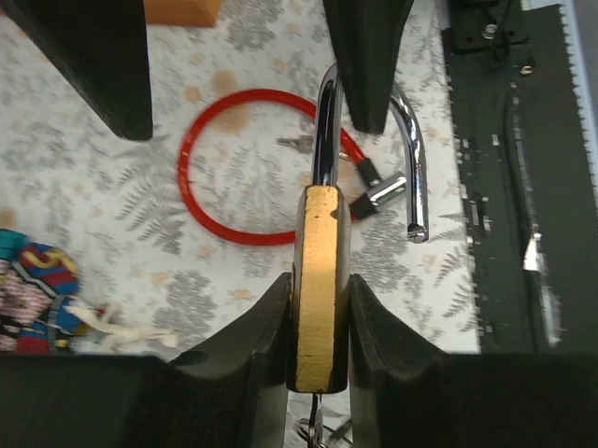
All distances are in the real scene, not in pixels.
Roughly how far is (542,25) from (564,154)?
0.136m

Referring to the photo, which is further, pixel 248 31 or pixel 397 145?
pixel 248 31

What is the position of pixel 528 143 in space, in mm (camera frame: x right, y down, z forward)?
(222, -78, 373)

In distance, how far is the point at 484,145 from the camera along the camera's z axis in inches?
15.08

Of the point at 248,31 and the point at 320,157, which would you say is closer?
the point at 320,157

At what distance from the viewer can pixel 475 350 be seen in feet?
1.170

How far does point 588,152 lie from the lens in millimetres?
358

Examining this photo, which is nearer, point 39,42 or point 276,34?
point 39,42

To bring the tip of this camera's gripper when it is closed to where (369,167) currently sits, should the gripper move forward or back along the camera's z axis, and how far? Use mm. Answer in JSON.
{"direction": "forward", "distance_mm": 247}

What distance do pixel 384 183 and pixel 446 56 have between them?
0.153 metres

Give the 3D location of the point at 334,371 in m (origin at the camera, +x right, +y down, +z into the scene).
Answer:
(0.008, 0.034, 0.093)

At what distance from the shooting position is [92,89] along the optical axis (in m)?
0.125

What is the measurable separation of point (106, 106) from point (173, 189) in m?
0.334

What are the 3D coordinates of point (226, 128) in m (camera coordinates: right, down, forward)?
(-0.079, -0.106, 0.452)

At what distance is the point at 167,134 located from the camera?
46.8 cm

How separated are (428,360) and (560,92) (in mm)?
410

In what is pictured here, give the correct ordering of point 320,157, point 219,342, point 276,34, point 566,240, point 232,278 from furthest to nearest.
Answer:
point 276,34, point 232,278, point 566,240, point 320,157, point 219,342

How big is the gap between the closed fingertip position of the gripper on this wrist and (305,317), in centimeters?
5.4

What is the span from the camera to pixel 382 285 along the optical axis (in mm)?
387

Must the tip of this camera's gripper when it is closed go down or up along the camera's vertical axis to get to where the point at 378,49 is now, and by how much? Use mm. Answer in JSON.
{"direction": "up", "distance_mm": 58}

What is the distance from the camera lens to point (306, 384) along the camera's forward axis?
9.3cm

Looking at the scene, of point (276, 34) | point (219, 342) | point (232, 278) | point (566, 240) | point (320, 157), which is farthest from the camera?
point (276, 34)

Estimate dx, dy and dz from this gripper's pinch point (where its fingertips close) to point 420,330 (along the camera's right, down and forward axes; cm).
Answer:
(10.7, 8.1, 22.3)

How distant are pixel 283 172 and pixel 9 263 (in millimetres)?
301

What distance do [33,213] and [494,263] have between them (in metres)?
0.516

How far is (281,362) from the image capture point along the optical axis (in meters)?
0.104

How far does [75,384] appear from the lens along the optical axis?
0.034m
